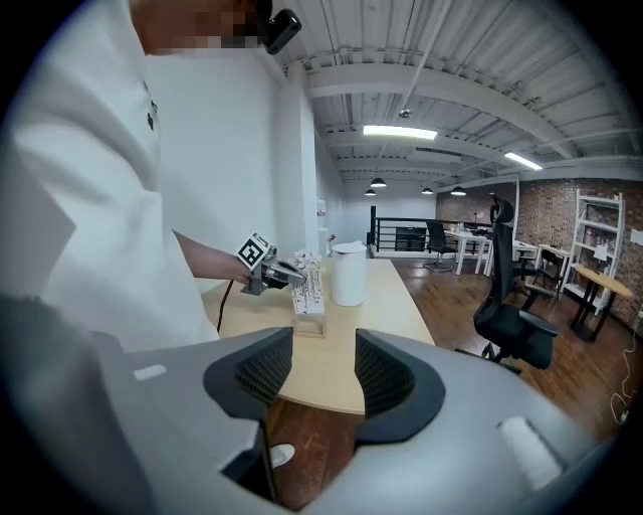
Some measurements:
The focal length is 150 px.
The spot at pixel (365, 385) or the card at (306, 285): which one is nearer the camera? The spot at pixel (365, 385)
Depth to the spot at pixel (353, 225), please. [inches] 213.9in
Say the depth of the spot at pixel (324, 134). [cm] 293.7cm
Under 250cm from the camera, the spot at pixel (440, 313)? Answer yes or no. Yes
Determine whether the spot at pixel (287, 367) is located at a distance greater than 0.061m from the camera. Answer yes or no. Yes
